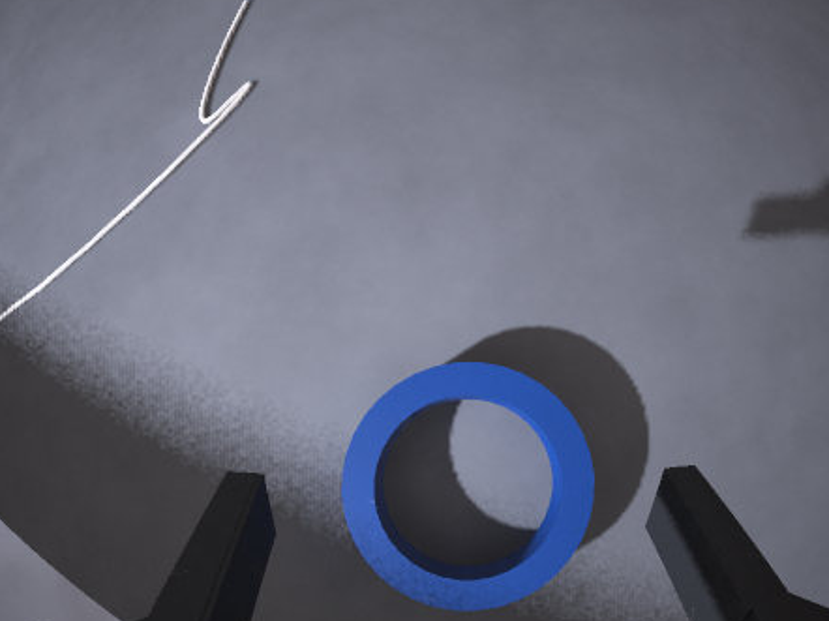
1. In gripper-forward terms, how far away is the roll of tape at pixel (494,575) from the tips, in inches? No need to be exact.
~3 in
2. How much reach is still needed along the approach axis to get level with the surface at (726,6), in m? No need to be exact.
~0.26 m
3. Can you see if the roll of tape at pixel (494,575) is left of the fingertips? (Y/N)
N
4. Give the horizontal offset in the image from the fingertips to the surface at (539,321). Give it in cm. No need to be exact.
right by 5 cm
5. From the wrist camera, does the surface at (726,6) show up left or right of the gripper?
right
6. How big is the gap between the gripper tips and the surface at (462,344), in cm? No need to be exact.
~15 cm
